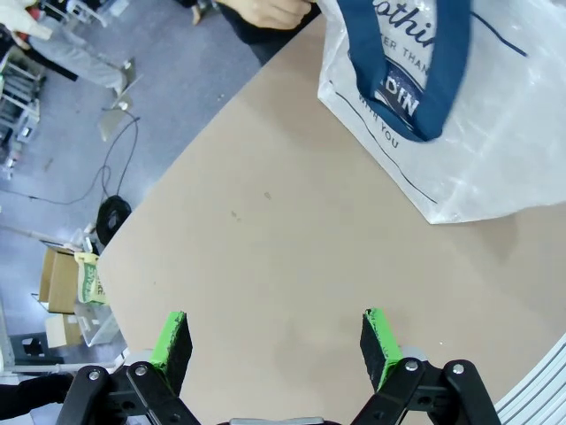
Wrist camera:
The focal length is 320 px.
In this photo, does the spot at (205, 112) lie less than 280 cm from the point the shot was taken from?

Yep

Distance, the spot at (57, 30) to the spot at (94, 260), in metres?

I'd say 1.564 m.

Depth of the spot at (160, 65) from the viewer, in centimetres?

It's roughly 211.9 cm from the lens.

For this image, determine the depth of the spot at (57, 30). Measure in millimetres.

1488 mm from the camera.

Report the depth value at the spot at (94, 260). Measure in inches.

Approximately 60.5 in.

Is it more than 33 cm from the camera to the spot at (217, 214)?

Yep

